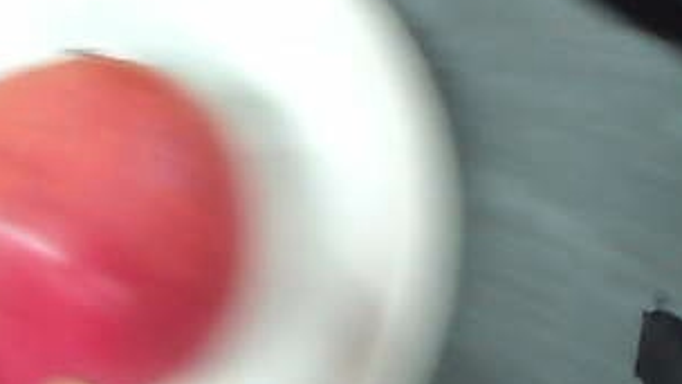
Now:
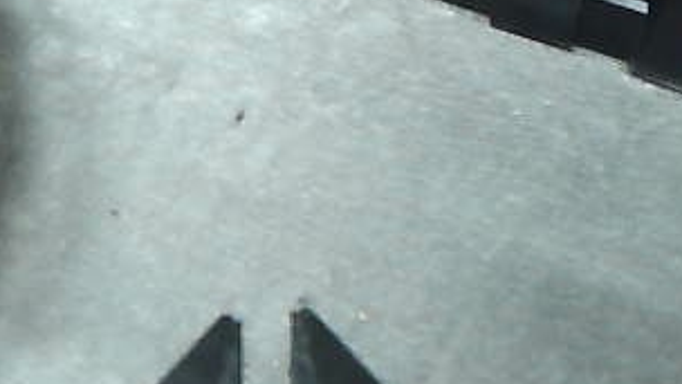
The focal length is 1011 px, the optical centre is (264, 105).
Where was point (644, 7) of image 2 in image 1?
out of view
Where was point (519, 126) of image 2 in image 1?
out of view
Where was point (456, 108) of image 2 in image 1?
out of view
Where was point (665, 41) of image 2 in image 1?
out of view
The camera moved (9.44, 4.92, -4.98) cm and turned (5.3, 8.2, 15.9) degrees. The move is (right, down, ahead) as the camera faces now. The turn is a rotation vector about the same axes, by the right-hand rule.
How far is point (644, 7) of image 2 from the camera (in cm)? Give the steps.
Match in image 1: out of view, so can't triangulate
Depth ≈ 24.8 cm
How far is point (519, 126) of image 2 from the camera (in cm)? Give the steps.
Match in image 1: out of view, so can't triangulate
Depth ≈ 26.5 cm
